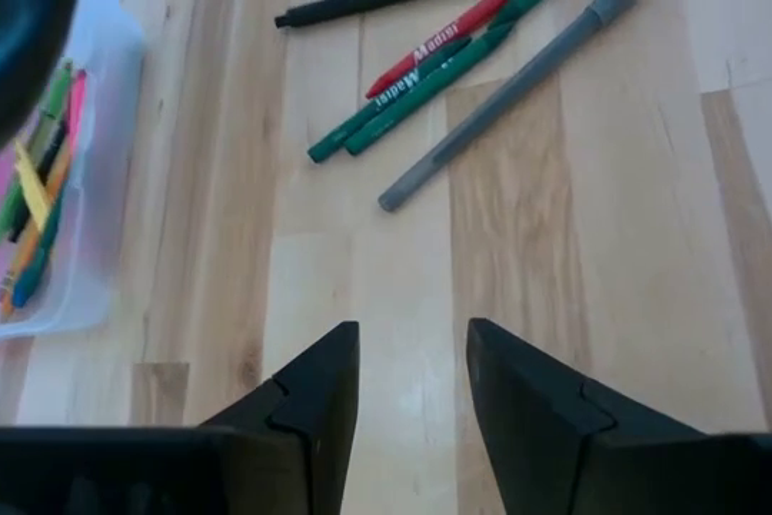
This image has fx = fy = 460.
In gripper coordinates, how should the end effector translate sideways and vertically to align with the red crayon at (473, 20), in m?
0.033 m to the right; 0.086 m up
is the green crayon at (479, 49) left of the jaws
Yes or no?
no
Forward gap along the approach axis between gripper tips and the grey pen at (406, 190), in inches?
about 3.8 in
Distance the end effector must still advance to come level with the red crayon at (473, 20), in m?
about 0.128 m
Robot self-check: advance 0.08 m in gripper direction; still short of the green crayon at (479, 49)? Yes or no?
yes
